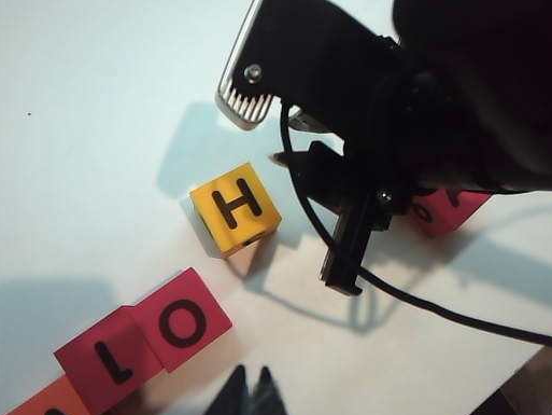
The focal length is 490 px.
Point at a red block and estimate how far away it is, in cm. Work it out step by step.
Location: (180, 318)
Edges: (149, 341), (212, 297)
Span in pixels = sqrt((212 - 149)^2 + (341 - 297)^2) = 77 px
True span ≈ 5.0 cm
Distance = focal length * true span / span in pixels = 490 * 5.0 / 77 = 31.8 cm
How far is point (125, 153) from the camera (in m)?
0.407
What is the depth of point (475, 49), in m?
0.137
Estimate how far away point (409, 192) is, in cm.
25.3
